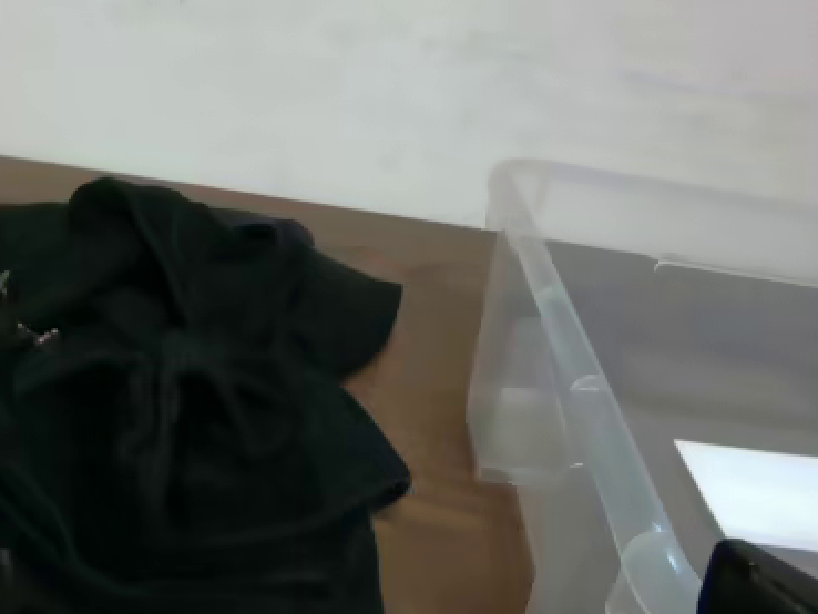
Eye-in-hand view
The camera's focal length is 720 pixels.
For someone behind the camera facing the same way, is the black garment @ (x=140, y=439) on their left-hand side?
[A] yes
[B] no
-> A
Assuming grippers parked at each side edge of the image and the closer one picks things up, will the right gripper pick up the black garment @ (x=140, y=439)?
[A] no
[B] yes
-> A
